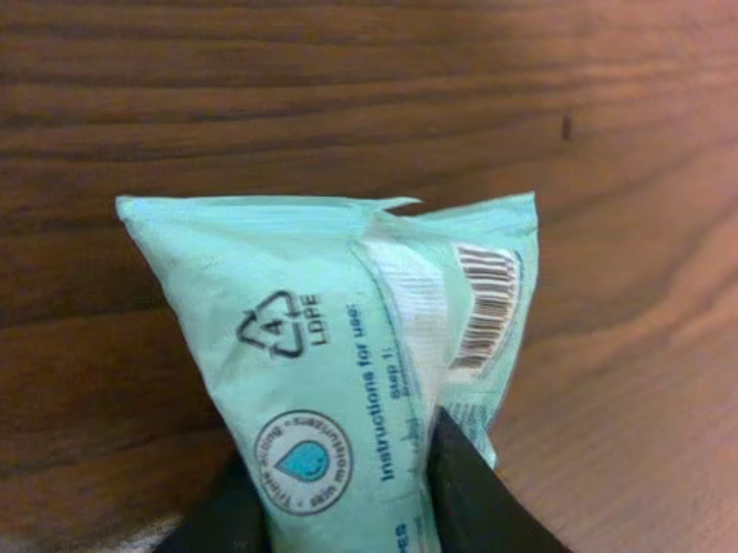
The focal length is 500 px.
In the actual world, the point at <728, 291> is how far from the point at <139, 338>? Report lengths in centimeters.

That's roughly 19.8 cm.

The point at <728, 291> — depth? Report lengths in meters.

The camera is 0.187 m from the point at <728, 291>.

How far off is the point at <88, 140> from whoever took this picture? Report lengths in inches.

It's 3.3 in away.

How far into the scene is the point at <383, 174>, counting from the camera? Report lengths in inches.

The depth is 4.5 in.

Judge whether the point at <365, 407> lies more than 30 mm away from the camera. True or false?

True

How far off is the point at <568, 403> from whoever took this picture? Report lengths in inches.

It's 5.8 in away.

